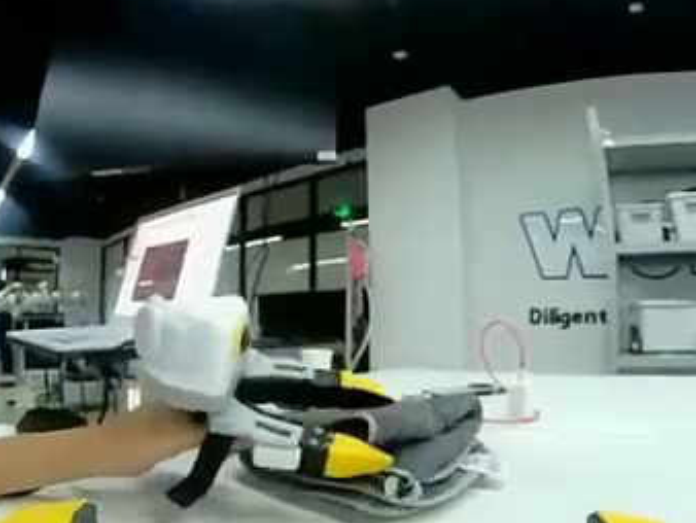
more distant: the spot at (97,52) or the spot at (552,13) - the spot at (552,13)
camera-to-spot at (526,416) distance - 0.55 meters
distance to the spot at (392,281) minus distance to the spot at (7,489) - 2.76 meters
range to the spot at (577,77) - 2.65 meters
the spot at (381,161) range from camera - 3.16 meters
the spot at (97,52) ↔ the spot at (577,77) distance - 3.04 meters
